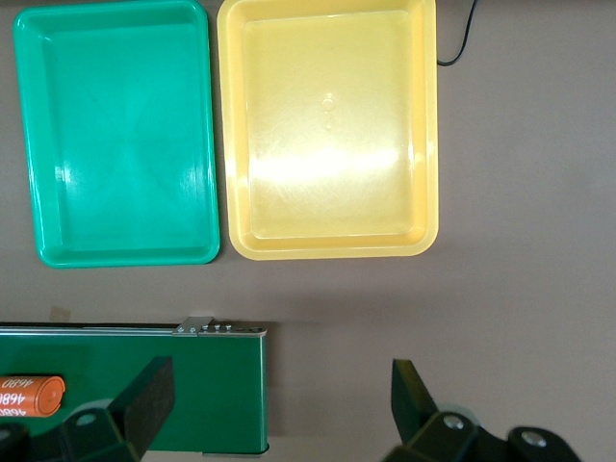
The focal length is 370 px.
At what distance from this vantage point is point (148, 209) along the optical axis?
0.51m

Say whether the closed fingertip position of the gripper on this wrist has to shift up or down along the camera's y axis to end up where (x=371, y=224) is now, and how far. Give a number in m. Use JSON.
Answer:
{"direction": "up", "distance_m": 0.070}

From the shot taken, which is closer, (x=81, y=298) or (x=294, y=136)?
(x=294, y=136)

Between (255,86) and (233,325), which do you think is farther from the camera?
(233,325)

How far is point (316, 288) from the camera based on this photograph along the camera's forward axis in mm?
504

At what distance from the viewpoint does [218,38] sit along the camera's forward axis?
0.48 meters

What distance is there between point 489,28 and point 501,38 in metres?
0.02

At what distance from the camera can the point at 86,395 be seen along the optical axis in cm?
46.3

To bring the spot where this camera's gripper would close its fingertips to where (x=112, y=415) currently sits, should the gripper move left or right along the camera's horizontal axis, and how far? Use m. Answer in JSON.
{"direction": "left", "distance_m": 0.050}

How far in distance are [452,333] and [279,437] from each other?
283mm

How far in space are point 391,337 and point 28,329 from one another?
1.558 ft

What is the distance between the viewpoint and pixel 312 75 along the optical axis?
48.0 centimetres

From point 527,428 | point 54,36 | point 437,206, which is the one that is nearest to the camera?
point 527,428

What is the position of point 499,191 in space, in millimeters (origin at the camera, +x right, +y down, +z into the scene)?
(244, -54, 480)

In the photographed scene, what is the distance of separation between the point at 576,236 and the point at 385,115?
0.29 meters

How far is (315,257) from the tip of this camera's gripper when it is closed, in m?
0.32

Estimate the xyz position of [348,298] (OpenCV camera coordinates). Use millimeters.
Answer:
(52, 89, 503)

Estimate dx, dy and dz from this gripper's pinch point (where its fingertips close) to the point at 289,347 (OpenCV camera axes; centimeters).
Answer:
(-1.9, 10.0, 35.0)

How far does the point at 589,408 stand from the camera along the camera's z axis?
1.635 ft

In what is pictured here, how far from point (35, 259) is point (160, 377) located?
51.3 cm

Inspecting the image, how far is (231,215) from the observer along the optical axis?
477 mm

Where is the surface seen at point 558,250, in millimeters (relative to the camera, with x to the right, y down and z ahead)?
(324, 24, 483)

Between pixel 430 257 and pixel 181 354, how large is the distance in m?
0.34

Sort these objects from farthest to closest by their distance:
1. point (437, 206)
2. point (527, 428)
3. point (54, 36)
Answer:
point (54, 36)
point (437, 206)
point (527, 428)

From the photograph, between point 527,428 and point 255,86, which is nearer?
point 527,428

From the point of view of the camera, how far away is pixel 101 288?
1.713ft

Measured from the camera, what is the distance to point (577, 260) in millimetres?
483
